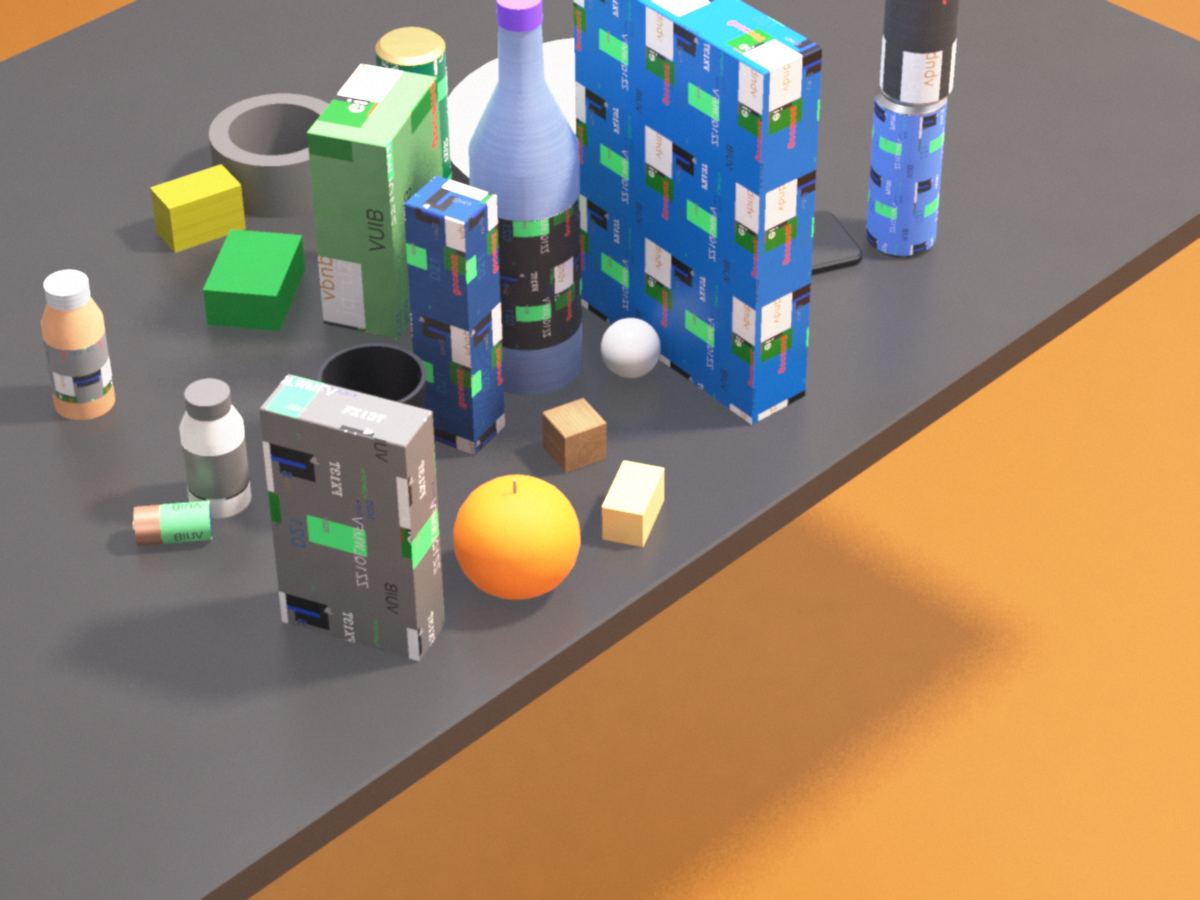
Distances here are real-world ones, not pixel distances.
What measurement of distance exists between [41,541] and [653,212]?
47.7 cm

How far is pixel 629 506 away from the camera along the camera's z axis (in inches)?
72.49

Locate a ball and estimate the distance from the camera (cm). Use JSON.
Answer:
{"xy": [630, 348], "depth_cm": 196.8}

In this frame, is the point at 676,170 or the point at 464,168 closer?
the point at 676,170

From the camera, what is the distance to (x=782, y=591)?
2827 mm

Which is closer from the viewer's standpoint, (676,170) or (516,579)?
(516,579)

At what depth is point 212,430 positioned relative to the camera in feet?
6.03

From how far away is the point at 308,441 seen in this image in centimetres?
168.7

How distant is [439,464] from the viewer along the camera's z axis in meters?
1.92

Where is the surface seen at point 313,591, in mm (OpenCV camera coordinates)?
(-183, 90, 1767)

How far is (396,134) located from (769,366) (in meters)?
0.31

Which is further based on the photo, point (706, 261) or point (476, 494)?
point (706, 261)

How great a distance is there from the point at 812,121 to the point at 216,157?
1.792 feet

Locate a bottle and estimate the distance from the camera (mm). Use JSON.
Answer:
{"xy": [532, 209], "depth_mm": 1883}

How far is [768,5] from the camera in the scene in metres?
2.41

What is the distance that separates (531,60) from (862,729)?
3.380 ft

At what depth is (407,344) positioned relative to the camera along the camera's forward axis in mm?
2031

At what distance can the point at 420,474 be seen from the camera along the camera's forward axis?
169.0 centimetres

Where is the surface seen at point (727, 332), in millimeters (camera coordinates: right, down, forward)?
(89, -82, 1928)
